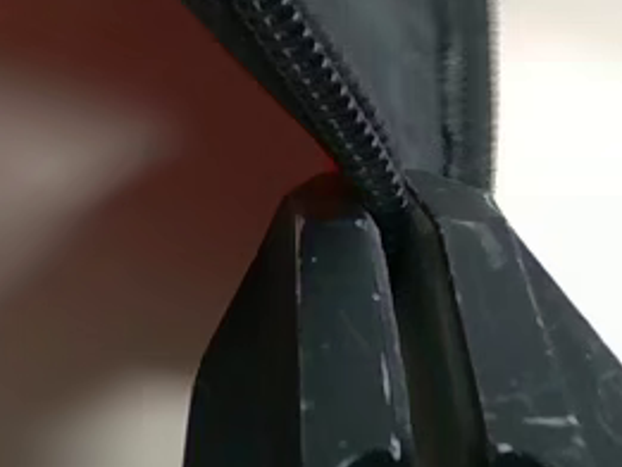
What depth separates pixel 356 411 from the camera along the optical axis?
0.062m

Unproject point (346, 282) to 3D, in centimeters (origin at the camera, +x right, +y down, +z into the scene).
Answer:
(0.3, 0.4, 7.2)

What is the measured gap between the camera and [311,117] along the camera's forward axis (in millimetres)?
81

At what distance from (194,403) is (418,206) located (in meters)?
0.026

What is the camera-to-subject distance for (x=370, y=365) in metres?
0.065

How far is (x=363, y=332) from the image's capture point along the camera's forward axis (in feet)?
0.222

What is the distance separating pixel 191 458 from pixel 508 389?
0.076 ft

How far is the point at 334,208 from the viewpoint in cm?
8.0

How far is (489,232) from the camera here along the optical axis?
8.1 cm

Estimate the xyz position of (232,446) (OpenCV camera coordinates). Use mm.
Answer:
(-5, 15, 67)

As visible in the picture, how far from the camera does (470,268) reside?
0.249 feet

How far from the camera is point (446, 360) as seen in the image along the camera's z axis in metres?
0.070

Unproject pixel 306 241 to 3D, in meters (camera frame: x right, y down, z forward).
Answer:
(0.000, 0.001, 0.075)

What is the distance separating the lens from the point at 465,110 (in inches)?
5.67
